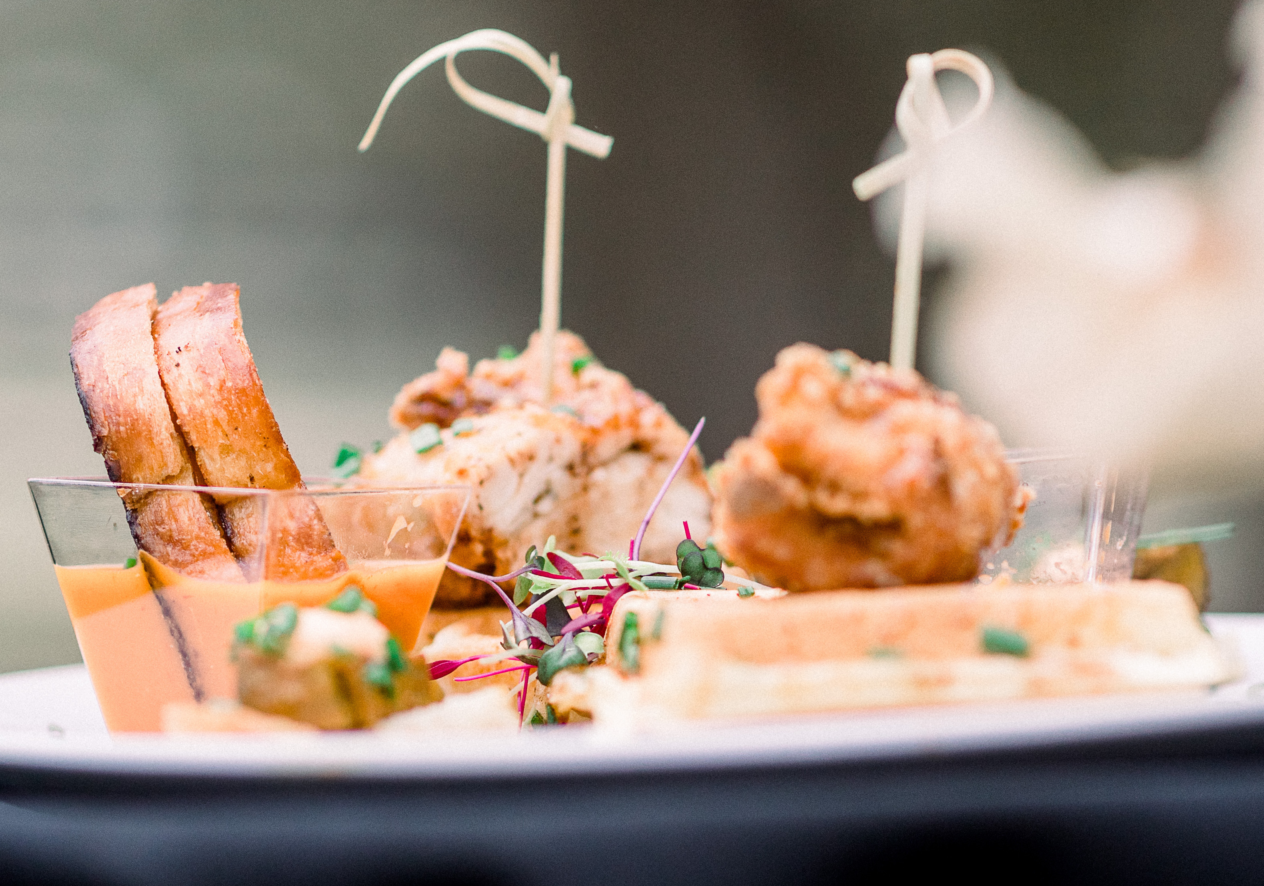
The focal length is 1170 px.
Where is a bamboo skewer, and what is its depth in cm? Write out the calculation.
Location: (531, 121)
Opposite edges: (478, 31), (551, 400)
Apparent span = sqrt((551 - 478)^2 + (400 - 31)^2) = 376 px
Physical span ≈ 6.7 cm
Distance = focal length * physical span / apparent span = 1170 * 6.7 / 376 = 20.8 cm
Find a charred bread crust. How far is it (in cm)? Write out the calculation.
Location: (144, 435)
Opposite edges: (96, 303), (197, 577)
Apparent span = sqrt((197 - 96)^2 + (577 - 303)^2) = 292 px
Physical span ≈ 4.0 cm
Distance = focal length * physical span / apparent span = 1170 * 4.0 / 292 = 16.0 cm
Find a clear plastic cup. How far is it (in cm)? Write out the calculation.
Location: (199, 611)
Opposite edges: (66, 607), (453, 535)
Apparent span = sqrt((453 - 66)^2 + (607 - 535)^2) = 394 px
Physical span ≈ 5.3 cm
Distance = focal length * physical span / apparent span = 1170 * 5.3 / 394 = 15.7 cm
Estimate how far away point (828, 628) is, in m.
0.12
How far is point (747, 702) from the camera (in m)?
0.12
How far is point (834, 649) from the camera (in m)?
0.12
